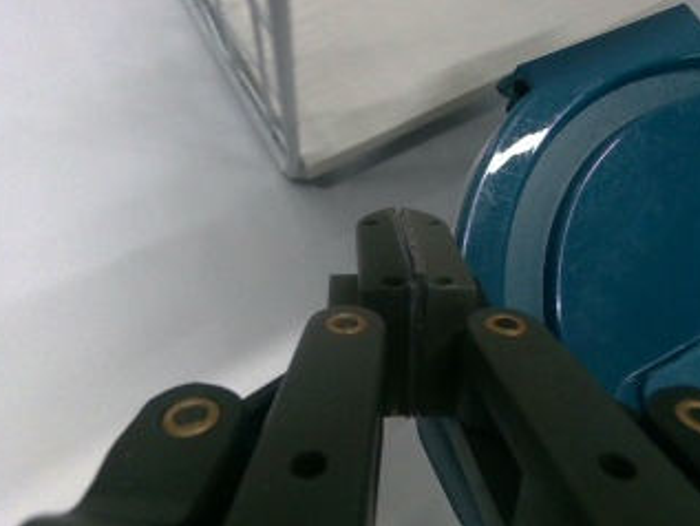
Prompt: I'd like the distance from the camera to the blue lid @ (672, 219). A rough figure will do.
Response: ~0.11 m.

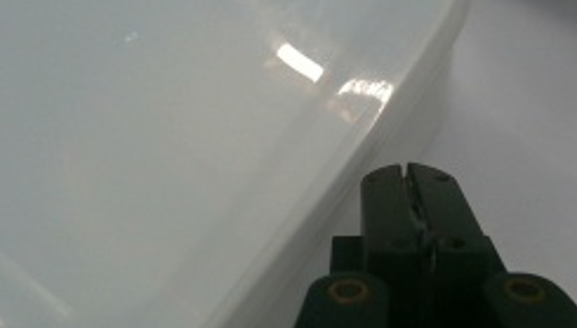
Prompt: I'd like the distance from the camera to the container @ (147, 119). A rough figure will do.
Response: ~0.18 m.

